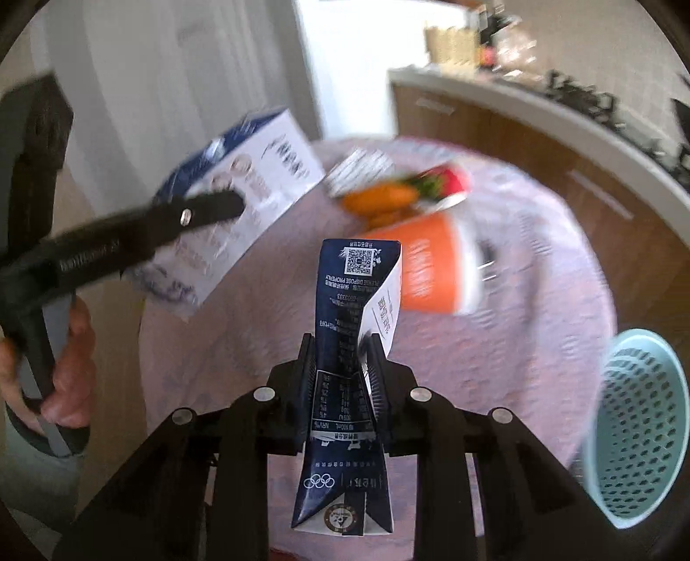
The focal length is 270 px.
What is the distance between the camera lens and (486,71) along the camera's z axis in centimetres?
59.9

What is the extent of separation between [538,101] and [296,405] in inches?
22.66

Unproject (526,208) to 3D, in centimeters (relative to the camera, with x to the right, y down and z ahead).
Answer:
(23.5, -9.2, 28.7)

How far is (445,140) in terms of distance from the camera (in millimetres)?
627

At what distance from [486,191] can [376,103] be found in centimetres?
60.8

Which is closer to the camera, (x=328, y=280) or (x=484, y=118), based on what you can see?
(x=328, y=280)

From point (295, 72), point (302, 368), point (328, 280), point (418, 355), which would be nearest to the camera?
point (302, 368)

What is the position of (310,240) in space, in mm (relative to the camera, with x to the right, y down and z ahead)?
(-39, -45, 302)

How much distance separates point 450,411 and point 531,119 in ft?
1.753

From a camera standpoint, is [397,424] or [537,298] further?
[537,298]

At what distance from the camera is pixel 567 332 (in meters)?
0.187

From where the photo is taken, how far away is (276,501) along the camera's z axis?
5.81 inches

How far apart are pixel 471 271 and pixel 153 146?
117.3cm

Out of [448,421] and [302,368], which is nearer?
[448,421]

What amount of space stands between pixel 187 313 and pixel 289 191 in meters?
0.106

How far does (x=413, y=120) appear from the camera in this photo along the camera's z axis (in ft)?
2.320

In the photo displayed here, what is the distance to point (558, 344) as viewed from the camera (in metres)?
0.182

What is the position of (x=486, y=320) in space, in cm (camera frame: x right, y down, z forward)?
(12.4, 3.5, 21.3)

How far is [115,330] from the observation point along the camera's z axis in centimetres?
87.7

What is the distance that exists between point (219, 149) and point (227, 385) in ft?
0.609

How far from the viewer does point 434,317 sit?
224 mm

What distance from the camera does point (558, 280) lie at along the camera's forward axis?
0.218 meters

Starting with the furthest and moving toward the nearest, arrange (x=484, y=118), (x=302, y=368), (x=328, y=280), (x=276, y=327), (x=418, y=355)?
(x=484, y=118)
(x=276, y=327)
(x=418, y=355)
(x=328, y=280)
(x=302, y=368)
